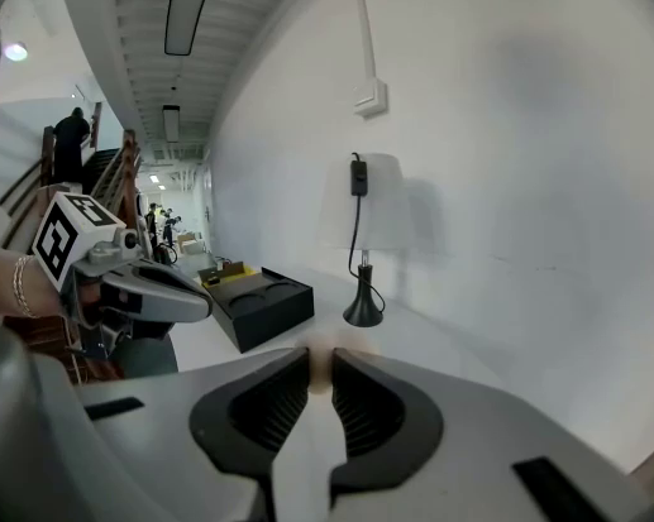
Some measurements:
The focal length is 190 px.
does the point at (407, 386) sit further than 3 cm away from the lens
Answer:
Yes
Is the point at (281, 148) further away from the camera than the point at (434, 113)?
Answer:
Yes
is the point at (357, 145) nearer to camera compared to the point at (242, 142)
Answer:
Yes
